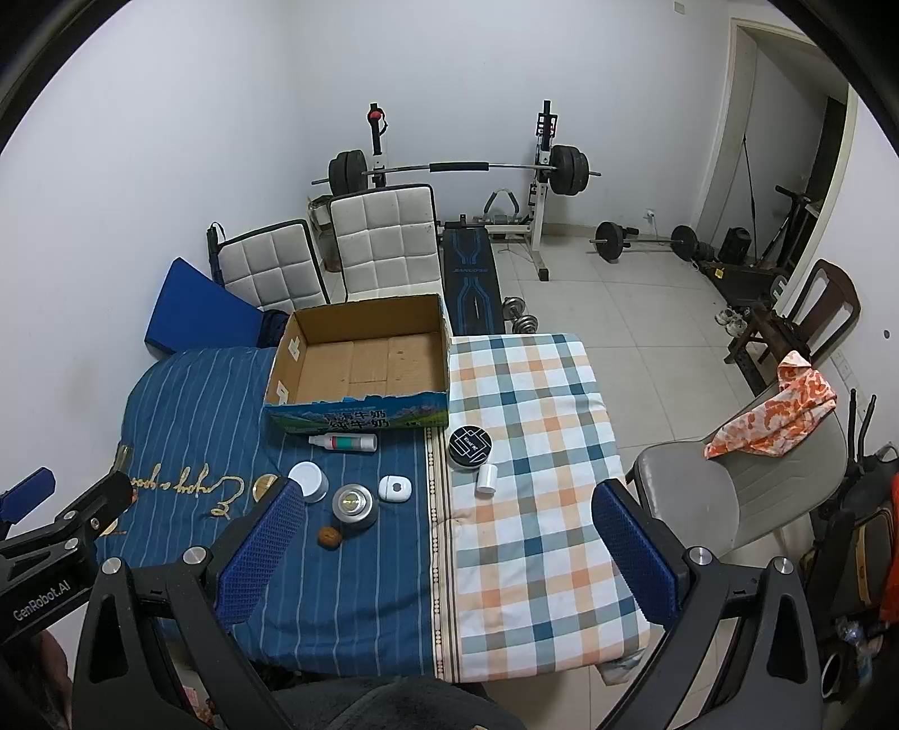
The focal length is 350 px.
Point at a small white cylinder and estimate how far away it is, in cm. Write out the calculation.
Position in the image: (486, 479)
Opposite edges: (484, 496), (488, 462)
Size in the image = √((488 - 484)² + (496 - 462)²) = 34 px
Real size ≈ 5.8 cm
Distance = focal length · real size / size in the image = 350 · 5.8 / 34 = 59.7 cm
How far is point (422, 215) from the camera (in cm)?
117.7
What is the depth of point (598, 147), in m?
1.810
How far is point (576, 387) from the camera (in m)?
0.678
